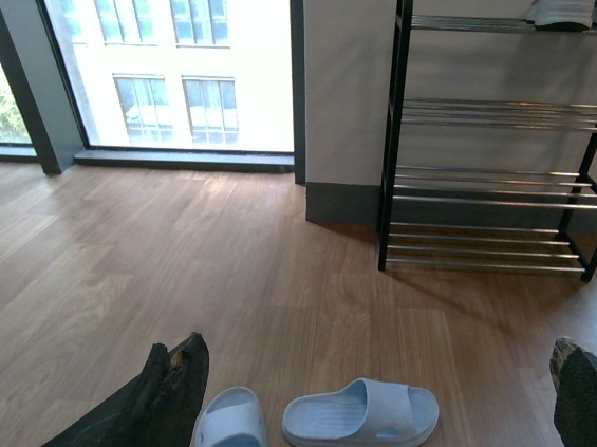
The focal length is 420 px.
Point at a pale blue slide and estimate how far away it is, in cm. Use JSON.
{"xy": [374, 416], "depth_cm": 61.1}
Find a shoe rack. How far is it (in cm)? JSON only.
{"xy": [536, 250], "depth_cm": 105.5}
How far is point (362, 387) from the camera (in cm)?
66.3
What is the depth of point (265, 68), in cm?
152.2
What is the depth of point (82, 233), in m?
1.133
